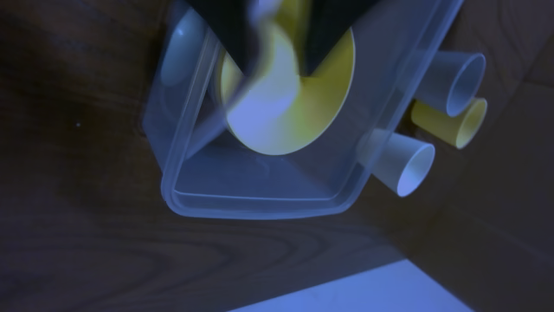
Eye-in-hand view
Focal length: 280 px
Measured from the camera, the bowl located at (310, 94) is 25 centimetres away.
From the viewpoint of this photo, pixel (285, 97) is 25 centimetres away.
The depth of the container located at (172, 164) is 14 centimetres.
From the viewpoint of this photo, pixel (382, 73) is 25 centimetres away.
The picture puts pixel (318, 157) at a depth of 28 centimetres.
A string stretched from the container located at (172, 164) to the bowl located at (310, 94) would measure 15 centimetres.
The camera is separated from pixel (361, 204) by 50 centimetres.
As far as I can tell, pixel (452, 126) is 39 centimetres from the camera.
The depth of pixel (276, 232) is 38 centimetres.
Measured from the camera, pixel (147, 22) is 19 centimetres away.
